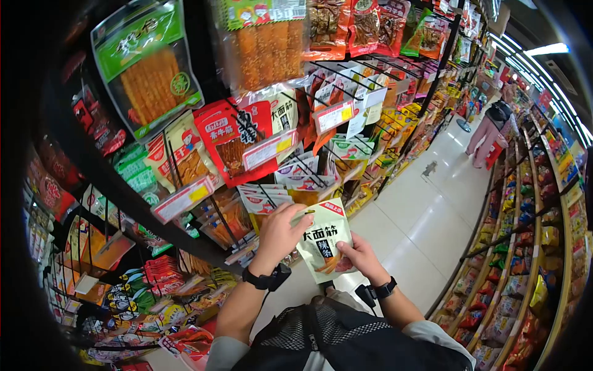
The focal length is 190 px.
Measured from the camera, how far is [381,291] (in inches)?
15.55

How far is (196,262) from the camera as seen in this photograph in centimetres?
56.0

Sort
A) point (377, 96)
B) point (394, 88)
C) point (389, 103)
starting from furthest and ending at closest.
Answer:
point (389, 103), point (394, 88), point (377, 96)

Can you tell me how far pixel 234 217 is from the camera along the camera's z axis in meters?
0.653

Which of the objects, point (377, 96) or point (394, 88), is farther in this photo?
point (394, 88)

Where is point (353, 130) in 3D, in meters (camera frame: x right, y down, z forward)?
(0.150, -0.204, 0.658)

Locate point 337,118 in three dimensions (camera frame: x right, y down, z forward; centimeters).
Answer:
(4.8, -12.7, 33.7)

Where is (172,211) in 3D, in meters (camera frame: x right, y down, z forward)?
(-0.205, 0.036, 0.223)

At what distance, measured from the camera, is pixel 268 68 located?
0.269 metres

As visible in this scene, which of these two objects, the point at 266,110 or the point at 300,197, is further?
the point at 300,197

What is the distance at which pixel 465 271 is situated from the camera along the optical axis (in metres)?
1.227

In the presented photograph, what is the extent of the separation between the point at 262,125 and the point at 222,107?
0.113m

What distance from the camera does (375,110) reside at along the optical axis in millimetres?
684

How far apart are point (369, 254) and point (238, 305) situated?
0.309m

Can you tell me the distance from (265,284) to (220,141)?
1.135 ft

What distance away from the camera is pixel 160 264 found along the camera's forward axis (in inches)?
17.73

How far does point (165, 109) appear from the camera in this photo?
0.799 feet

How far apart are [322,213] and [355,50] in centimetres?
47.0

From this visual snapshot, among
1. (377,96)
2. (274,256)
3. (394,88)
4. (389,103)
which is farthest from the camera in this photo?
(389,103)

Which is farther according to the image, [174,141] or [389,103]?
[389,103]

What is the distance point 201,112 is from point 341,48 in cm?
39.9

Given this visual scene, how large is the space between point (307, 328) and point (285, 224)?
20.9cm

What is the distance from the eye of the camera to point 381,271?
40.0cm
